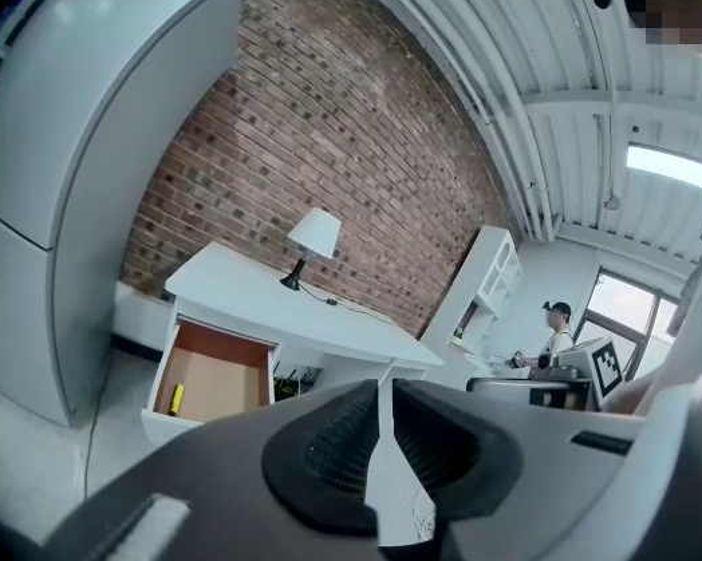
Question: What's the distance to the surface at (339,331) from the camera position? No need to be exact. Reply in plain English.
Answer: Estimated at 29 inches.

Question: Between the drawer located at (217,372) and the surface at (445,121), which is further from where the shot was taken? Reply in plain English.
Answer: The surface at (445,121) is farther.

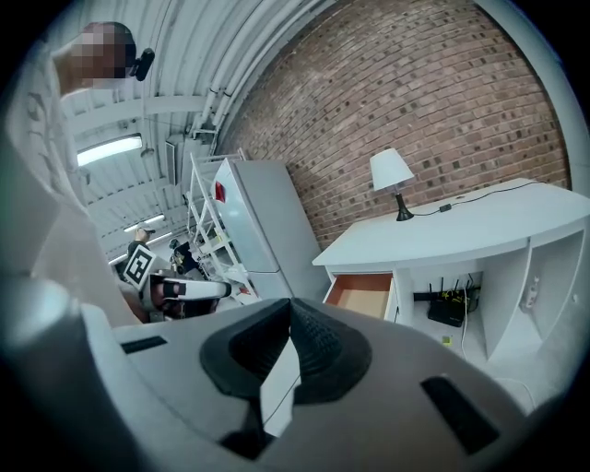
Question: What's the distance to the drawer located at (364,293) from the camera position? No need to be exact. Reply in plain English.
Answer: Estimated at 24 inches.

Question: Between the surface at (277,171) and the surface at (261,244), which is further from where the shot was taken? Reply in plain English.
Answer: The surface at (277,171) is farther.

